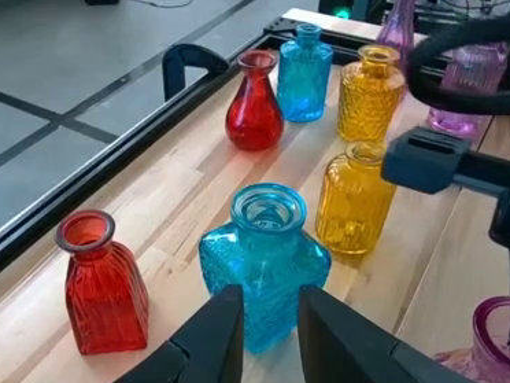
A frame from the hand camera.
To push the yellow vase at pixel (357, 190) off the farther of the photo's left and right edges, which side of it do I poke, right or left?
A) right B) left
A
Suppose the image is a map with north at the top. Is the yellow vase at pixel (357, 190) north of the red vase at pixel (106, 291)?
A) yes B) no
A
If this image were shown on a transparent display and viewed from its front, is the red vase at pixel (106, 291) to the left or right of the yellow vase at pixel (357, 190)?
A) right B) left
B
